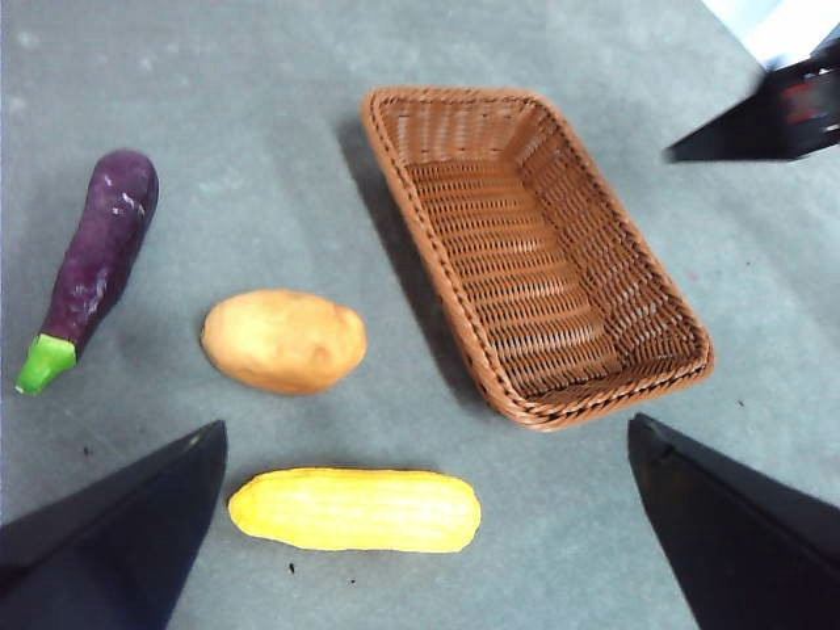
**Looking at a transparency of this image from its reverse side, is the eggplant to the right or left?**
right

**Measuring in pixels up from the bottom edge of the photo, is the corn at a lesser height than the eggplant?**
yes

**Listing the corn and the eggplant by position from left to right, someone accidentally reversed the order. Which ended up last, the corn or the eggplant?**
the eggplant

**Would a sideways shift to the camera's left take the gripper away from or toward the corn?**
toward

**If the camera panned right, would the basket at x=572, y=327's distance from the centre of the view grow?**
no

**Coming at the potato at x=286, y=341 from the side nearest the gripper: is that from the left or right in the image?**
right

